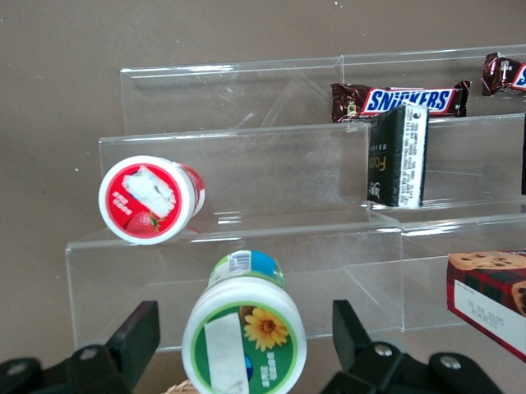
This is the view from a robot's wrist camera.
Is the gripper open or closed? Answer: The gripper is open.
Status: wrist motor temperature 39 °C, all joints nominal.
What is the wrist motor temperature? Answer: The wrist motor temperature is 39 °C.
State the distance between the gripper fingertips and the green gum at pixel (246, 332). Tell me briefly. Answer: Around 2.2 cm, I'd say.
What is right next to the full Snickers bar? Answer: A small dark box
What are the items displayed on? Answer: Most of them are on a clear plastic tiered shelf.
